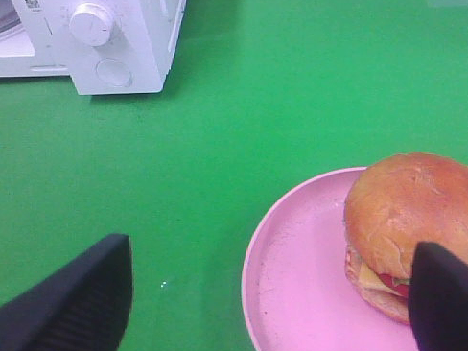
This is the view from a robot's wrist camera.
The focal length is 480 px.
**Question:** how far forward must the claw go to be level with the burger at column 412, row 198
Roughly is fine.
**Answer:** ~17 cm.

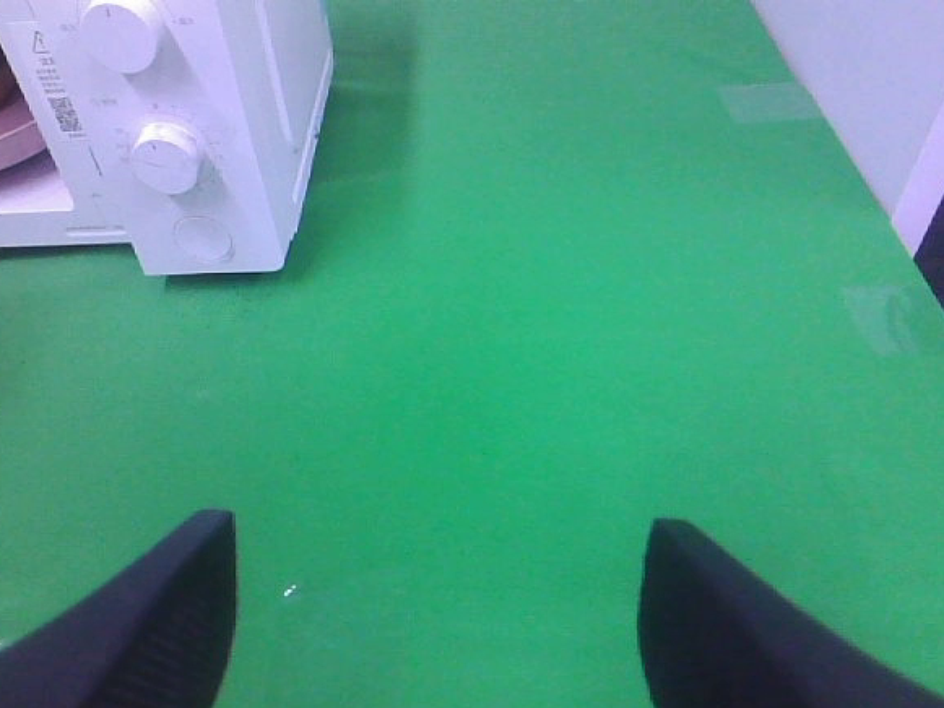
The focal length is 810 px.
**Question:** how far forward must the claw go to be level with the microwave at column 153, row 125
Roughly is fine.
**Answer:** ~36 cm.

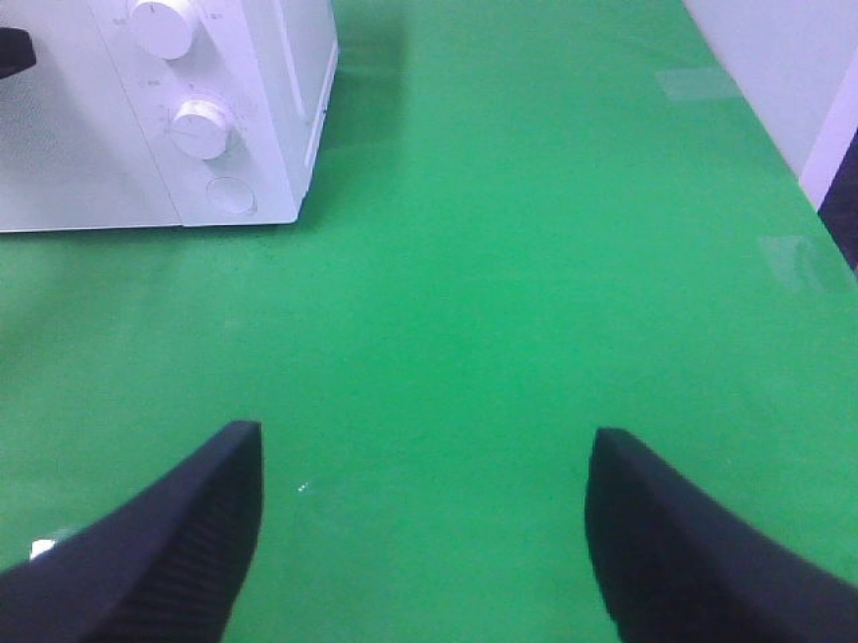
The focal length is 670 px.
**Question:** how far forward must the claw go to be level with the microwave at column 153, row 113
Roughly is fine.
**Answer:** ~37 cm.

